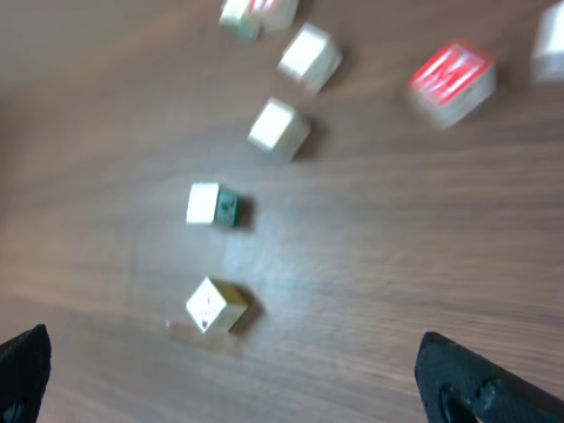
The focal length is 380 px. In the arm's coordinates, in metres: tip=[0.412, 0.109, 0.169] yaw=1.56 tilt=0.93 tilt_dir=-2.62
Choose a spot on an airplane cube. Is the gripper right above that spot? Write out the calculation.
Airplane cube: at (452, 84)
Going straight down, the gripper lands at: (399, 346)
Error right in the image: about 0.056 m
Error up in the image: about 0.145 m
Image right, in the arm's axes = (cos(yaw), sin(yaw)) = (cos(1.56), sin(1.56)) = (0.011, 1.000)
Image up, in the arm's axes = (-sin(yaw), cos(yaw)) = (-1.000, 0.011)
Move = error right * image right + error up * image up = 0.056 * (0.011, 1.000) + 0.145 * (-1.000, 0.011) = (-0.144, 0.058) m
New position = tip + move = (0.412, 0.109) + (-0.144, 0.058) = (0.268, 0.167) m
Distance to move = sqrt((-0.144)^2 + 0.058^2) = 0.155 m
Lined up (within 0.02 m)? 0.155 >= 0.02, so no
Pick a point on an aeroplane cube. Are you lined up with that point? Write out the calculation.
Aeroplane cube: at (311, 58)
Going straight down, the gripper lands at: (399, 346)
Error right in the image: about -0.029 m
Error up in the image: about 0.209 m
Image right, in the arm's axes = (cos(yaw), sin(yaw)) = (cos(1.56), sin(1.56)) = (0.011, 1.000)
Image up, in the arm's axes = (-sin(yaw), cos(yaw)) = (-1.000, 0.011)
Move = error right * image right + error up * image up = -0.029 * (0.011, 1.000) + 0.209 * (-1.000, 0.011) = (-0.209, -0.027) m
New position = tip + move = (0.412, 0.109) + (-0.209, -0.027) = (0.203, 0.082) m
Distance to move = sqrt((-0.209)^2 + (-0.027)^2) = 0.211 m
Lined up (within 0.02 m)? 0.211 >= 0.02, so no
